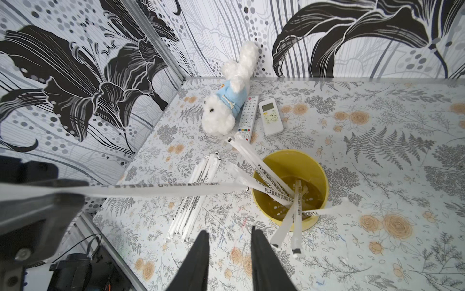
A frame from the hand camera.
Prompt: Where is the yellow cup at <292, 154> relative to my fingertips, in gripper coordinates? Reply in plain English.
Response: Shift 10.6 cm right, 5.2 cm down and 18.6 cm forward.

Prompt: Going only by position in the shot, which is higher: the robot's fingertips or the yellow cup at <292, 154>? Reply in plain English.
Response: In the shot, the yellow cup at <292, 154> appears higher than the robot's fingertips.

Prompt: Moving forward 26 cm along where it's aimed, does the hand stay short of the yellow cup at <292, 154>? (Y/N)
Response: N.

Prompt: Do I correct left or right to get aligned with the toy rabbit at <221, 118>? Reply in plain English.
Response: That's left.

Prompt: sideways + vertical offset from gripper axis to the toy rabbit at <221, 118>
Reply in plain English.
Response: To line the gripper up with the toy rabbit at <221, 118> in its own frame, it should move 3.2 cm left and 6.5 cm down.

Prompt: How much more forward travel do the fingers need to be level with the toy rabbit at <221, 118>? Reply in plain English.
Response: 41.6 cm or so.

